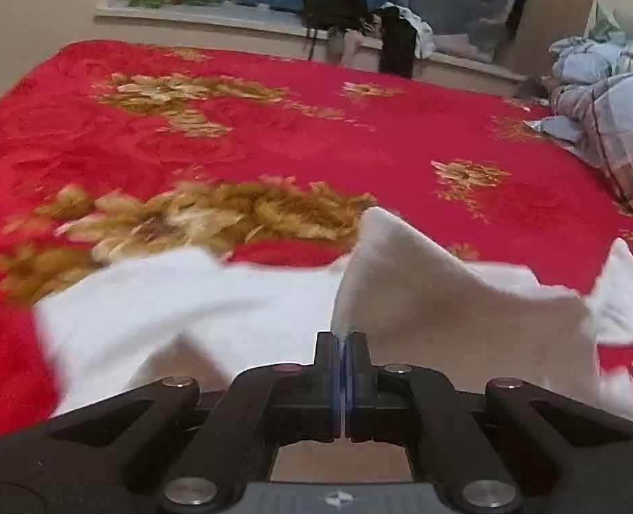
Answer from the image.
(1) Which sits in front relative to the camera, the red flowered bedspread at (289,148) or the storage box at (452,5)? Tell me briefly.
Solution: Pretty sure it's the red flowered bedspread.
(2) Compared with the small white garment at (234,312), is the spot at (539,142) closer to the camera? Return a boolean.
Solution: false
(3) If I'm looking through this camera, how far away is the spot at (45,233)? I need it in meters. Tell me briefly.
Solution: The depth is 0.507m.
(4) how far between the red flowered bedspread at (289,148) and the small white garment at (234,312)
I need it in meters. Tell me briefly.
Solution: It comes to 0.497m.
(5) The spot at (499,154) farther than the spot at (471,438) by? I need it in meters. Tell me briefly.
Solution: Just about 1.094m.
